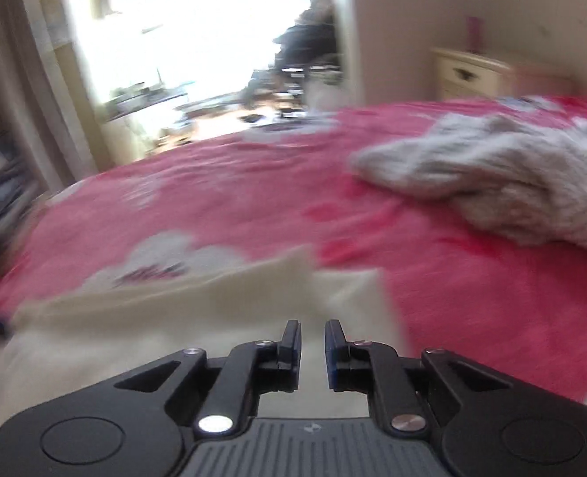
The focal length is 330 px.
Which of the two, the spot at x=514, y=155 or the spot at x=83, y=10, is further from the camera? The spot at x=83, y=10 is the farther one.
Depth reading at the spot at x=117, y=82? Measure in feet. Maybe 6.3 feet.
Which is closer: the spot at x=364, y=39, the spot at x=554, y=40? The closer one is the spot at x=554, y=40.
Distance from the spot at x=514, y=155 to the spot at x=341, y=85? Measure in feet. I'd say 5.3 feet.
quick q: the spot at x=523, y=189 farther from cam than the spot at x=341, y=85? no
